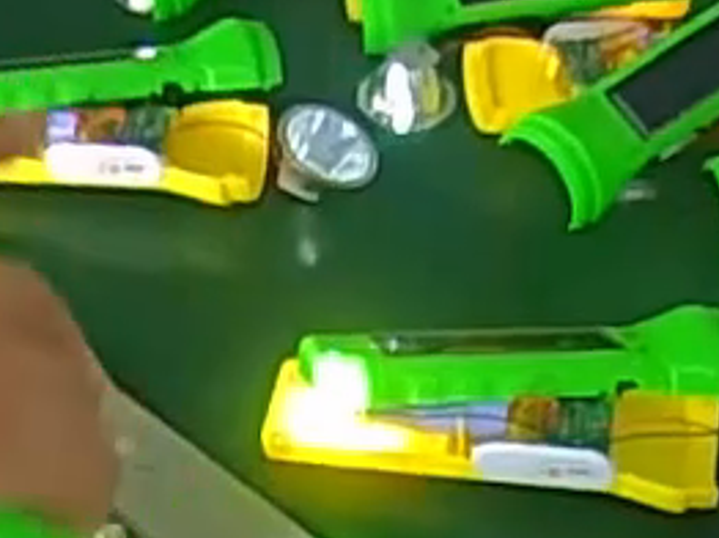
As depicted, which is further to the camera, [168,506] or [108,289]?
[108,289]

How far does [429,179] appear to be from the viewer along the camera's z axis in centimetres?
73.0

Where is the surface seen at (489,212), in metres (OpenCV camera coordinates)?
(0.058, -0.025, 0.733)

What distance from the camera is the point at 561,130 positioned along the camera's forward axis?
68.2cm

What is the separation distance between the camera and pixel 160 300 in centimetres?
69.2

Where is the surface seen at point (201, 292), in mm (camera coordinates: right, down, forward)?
(-67, 10, 697)

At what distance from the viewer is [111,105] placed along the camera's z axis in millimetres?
704

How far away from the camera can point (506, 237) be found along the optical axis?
0.73m

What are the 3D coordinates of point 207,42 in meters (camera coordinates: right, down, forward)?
(-0.067, -0.099, 0.730)

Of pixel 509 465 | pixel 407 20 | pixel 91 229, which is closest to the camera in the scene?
pixel 509 465

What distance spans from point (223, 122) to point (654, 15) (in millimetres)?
220

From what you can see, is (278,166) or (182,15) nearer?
(278,166)

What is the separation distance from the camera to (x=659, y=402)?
1.948ft

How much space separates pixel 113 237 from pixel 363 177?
0.355 ft

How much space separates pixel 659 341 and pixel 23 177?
0.27 meters

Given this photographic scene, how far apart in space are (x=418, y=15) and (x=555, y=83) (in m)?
0.07

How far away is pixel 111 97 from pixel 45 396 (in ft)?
1.29

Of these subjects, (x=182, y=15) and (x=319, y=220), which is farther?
(x=182, y=15)

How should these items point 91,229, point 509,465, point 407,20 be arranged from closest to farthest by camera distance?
point 509,465
point 91,229
point 407,20

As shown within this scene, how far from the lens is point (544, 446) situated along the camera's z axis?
1.889 ft

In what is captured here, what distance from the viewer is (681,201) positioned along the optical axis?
72.3 centimetres

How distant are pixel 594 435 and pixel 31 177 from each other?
0.26 m

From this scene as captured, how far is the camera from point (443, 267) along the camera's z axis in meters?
0.73
